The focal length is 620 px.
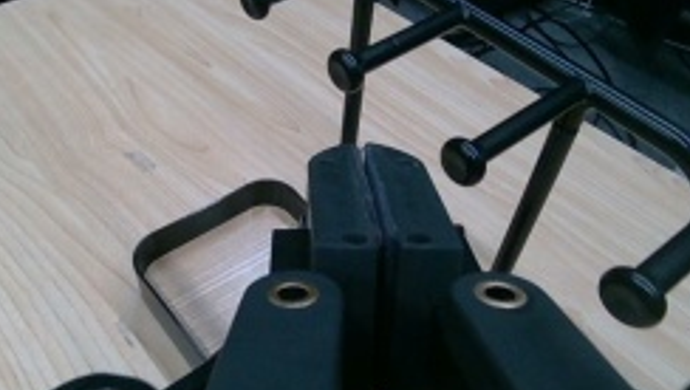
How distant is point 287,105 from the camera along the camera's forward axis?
1.460 feet

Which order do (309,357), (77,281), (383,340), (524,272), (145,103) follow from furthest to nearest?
(145,103), (524,272), (77,281), (383,340), (309,357)

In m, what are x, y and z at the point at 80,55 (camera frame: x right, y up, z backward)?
(-0.205, 0.108, -0.460)

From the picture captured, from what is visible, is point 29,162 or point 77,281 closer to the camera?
point 77,281

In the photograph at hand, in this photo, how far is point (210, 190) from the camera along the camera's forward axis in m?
0.382

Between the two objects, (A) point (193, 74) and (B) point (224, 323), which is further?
(A) point (193, 74)

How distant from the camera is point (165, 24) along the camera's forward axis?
50.1 centimetres

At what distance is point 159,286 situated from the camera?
12.59 inches

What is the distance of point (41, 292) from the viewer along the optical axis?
1.049ft

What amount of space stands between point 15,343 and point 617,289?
0.285 metres

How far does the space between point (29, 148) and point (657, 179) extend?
1.390ft

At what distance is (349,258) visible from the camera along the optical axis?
8.1 cm

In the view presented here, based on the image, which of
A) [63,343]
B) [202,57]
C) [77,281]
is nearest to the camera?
[63,343]

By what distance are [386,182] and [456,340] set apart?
3.3 cm

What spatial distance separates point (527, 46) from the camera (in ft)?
0.591

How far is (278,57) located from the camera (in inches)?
19.10

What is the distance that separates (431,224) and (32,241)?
319 millimetres

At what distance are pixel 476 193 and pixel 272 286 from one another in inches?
13.61

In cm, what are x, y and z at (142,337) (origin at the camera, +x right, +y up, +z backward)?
(-10.3, -7.2, -30.9)

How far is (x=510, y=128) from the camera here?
156mm

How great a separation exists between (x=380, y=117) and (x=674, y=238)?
321mm

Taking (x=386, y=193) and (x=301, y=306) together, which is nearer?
(x=301, y=306)

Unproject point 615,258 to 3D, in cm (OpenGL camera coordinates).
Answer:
(16.2, -3.8, -38.1)
